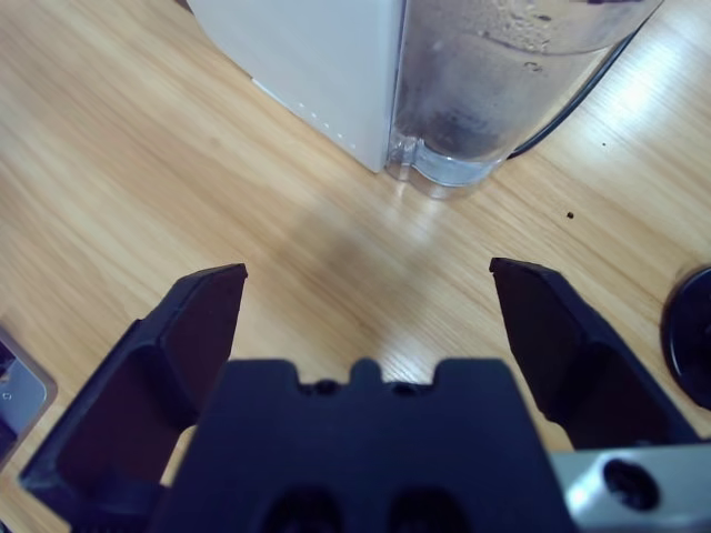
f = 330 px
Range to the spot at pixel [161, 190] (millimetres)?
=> Roughly 249 mm.
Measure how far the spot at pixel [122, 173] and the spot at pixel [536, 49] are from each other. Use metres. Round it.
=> It's about 0.28 m.
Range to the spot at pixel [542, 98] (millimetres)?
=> I'd estimate 130 mm.
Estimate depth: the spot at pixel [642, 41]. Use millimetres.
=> It's roughly 259 mm from the lens.
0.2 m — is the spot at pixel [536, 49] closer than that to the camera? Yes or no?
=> yes
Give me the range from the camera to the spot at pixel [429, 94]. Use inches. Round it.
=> Looks like 6 in.
